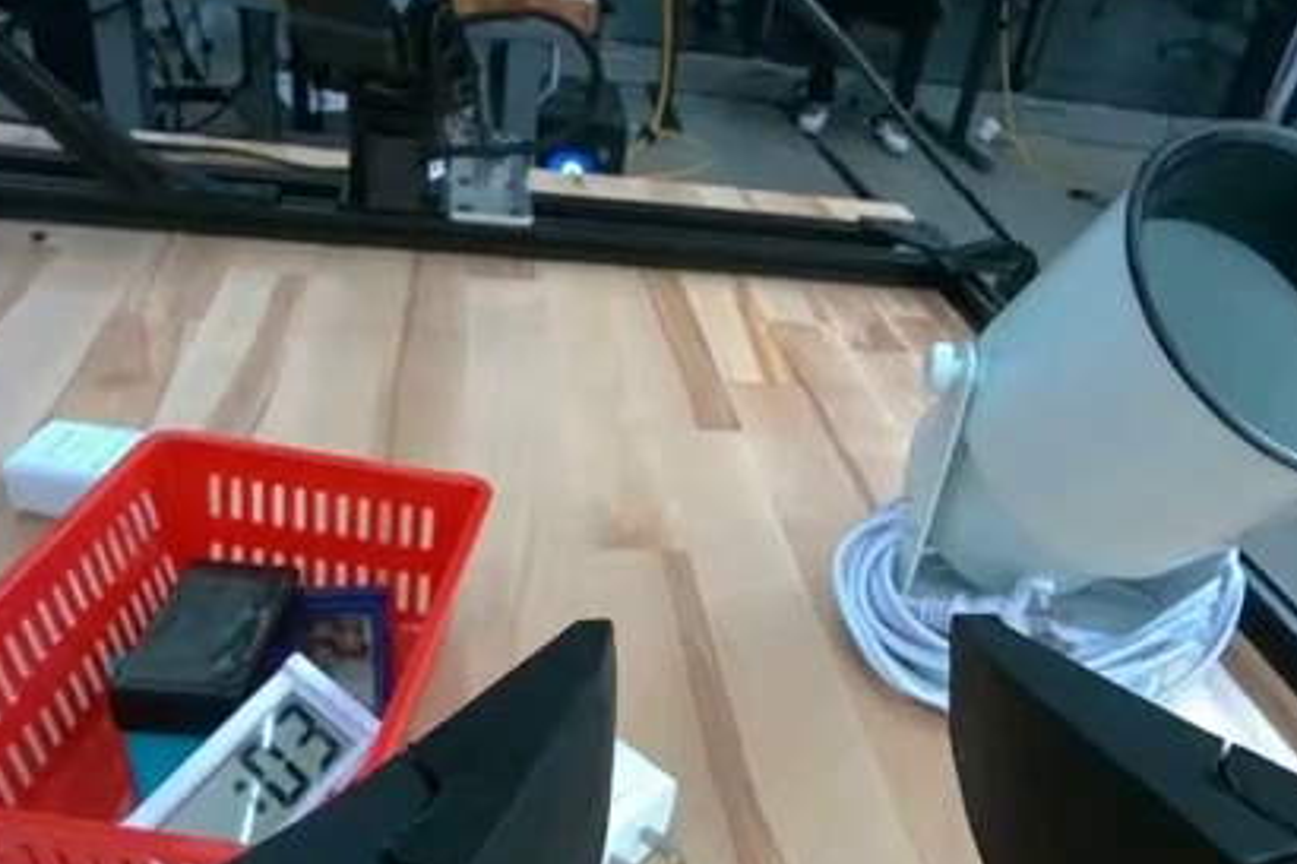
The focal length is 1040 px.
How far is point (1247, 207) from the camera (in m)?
0.310
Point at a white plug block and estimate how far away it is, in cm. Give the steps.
Position in the image: (61, 460)
Edges: (16, 507), (99, 424)
Apparent size = √((99 - 16)² + (507 - 424)²) = 117 px
True size ≈ 4.1 cm
Distance = focal length · true size / apparent size = 1040 · 4.1 / 117 = 36.4 cm
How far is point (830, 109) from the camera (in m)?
4.189
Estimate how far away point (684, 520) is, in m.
0.441
